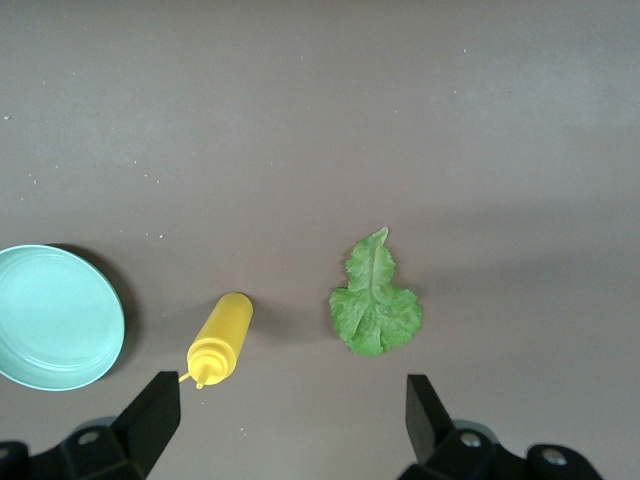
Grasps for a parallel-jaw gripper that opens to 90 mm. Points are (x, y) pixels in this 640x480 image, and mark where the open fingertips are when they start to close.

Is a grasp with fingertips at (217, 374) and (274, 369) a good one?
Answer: No

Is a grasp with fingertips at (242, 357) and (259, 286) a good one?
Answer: No

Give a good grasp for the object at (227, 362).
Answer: [[176, 354], [249, 356]]

